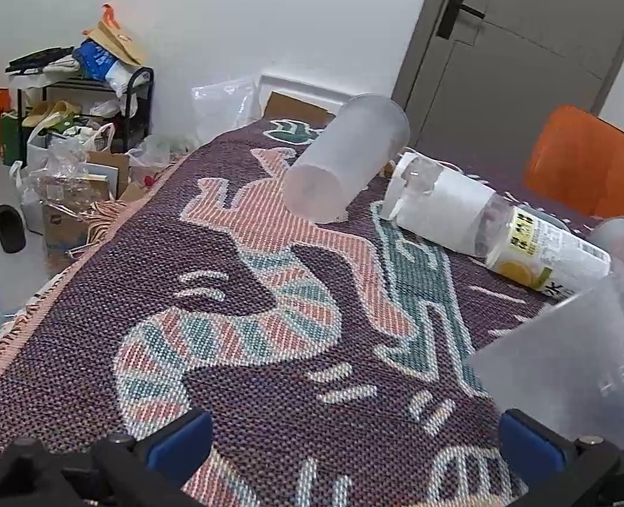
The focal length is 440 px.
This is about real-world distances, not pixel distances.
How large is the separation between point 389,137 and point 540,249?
0.19 meters

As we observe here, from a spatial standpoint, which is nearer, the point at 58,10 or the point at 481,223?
the point at 481,223

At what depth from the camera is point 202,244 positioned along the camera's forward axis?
30.7 centimetres

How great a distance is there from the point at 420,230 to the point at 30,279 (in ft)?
4.50

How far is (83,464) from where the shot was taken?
8.0 centimetres

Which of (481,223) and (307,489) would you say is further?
(481,223)

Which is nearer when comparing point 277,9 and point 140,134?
point 277,9

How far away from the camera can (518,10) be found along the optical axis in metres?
1.41

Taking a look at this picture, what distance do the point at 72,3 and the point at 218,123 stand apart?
3.206 ft

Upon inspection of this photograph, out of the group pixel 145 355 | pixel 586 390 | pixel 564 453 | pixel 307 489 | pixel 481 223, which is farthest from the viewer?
pixel 481 223

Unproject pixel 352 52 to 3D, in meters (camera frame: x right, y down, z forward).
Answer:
(0.143, -0.811, 1.620)

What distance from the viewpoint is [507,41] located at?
58.58 inches

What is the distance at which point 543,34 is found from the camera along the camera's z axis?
144.5cm

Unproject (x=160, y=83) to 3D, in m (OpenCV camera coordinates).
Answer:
(-0.665, -0.748, 1.724)

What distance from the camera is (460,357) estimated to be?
0.27 m

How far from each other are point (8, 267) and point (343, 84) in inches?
56.88

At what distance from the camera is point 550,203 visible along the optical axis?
1.972ft

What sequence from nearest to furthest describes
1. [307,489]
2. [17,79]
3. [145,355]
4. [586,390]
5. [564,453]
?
[564,453] → [586,390] → [307,489] → [145,355] → [17,79]

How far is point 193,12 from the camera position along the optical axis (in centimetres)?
156.2

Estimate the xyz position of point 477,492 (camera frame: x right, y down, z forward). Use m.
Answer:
(0.081, 0.118, 0.184)

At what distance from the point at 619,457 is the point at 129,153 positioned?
1743 mm

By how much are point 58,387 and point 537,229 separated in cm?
36.2

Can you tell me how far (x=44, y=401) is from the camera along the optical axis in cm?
17.6
